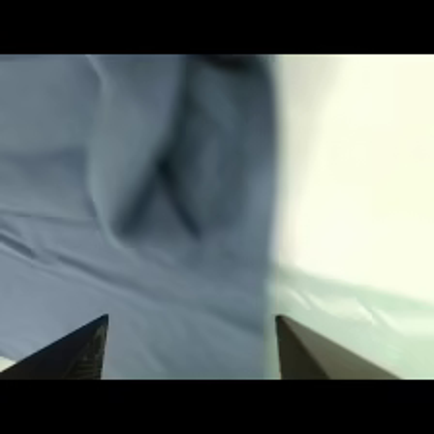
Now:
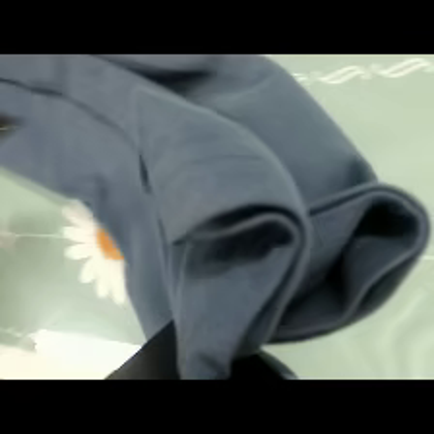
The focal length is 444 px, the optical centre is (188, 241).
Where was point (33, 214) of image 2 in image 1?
out of view
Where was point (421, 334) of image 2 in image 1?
out of view
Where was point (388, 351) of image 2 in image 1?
out of view
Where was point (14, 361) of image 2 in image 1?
out of view
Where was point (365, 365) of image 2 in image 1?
out of view
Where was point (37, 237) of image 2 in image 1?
out of view
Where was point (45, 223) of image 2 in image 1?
out of view
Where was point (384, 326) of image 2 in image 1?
out of view
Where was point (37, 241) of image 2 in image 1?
out of view
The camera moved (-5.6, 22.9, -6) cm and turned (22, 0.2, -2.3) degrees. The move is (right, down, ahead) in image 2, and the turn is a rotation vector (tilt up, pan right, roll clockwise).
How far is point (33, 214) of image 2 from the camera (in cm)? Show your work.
In image 1: out of view, so can't triangulate
Depth by eye ~ 44.4 cm
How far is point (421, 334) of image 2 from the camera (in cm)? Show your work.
In image 1: out of view, so can't triangulate
Depth by eye ~ 30.4 cm
